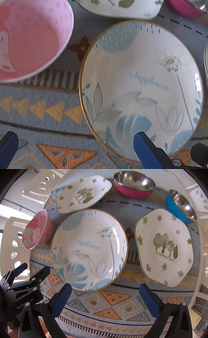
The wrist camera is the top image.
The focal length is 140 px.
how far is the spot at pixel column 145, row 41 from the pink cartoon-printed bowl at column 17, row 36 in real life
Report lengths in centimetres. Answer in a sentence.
The direct distance between the pink cartoon-printed bowl at column 17, row 36 and the spot at pixel column 145, row 41 works out to 19 centimeters.

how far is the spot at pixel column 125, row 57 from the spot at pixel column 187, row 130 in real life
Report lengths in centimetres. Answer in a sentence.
The direct distance between the spot at pixel column 187, row 130 and the spot at pixel column 125, row 57 works out to 14 centimeters.

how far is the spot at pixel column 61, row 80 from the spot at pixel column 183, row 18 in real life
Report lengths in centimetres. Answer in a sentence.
The direct distance between the spot at pixel column 183, row 18 and the spot at pixel column 61, row 80 works out to 27 centimeters.

